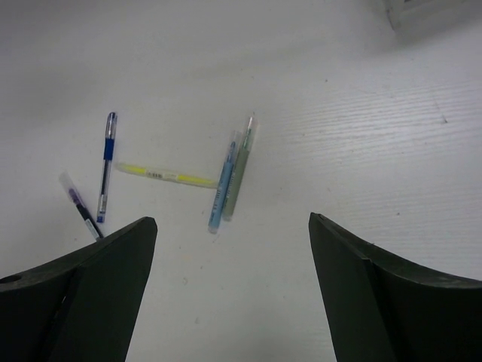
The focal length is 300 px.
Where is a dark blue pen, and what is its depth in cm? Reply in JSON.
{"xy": [113, 117], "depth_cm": 40.4}
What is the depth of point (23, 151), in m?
0.46
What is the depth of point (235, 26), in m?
0.37
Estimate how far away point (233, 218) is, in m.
0.34
